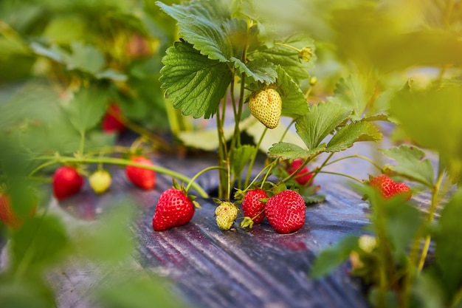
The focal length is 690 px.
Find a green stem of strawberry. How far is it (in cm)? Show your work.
Pixel: (130, 162)
Endpoints: (41, 158), (208, 195)
Size in the image = sqrt((208 - 41)**2 + (195 - 158)**2) = 171 px
Actual size ~ 16.0 cm
Distance from the camera = focal length * actual size / size in the image = 690 * 16.0 / 171 = 64.6 cm
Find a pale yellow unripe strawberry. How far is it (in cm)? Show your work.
Pixel: (266, 107)
Endpoints: (261, 90), (272, 128)
Size in the image = sqrt((272 - 261)**2 + (128 - 90)**2) = 40 px
Actual size ~ 3.0 cm
Distance from the camera = focal length * actual size / size in the image = 690 * 3.0 / 40 = 51.8 cm
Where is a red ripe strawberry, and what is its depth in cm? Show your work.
Pixel: (285, 211)
Endpoints: (285, 233), (286, 190)
Size in the image = sqrt((286 - 285)**2 + (233 - 190)**2) = 43 px
Actual size ~ 3.3 cm
Distance from the camera = focal length * actual size / size in the image = 690 * 3.3 / 43 = 53.0 cm
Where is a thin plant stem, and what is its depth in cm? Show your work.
Pixel: (221, 148)
Endpoints: (222, 196), (223, 98)
Size in the image = sqrt((223 - 222)**2 + (196 - 98)**2) = 98 px
Actual size ~ 8.8 cm
Distance from the camera = focal length * actual size / size in the image = 690 * 8.8 / 98 = 62.0 cm
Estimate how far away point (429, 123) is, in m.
0.425
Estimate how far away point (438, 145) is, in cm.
43.0
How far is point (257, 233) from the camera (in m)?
0.543
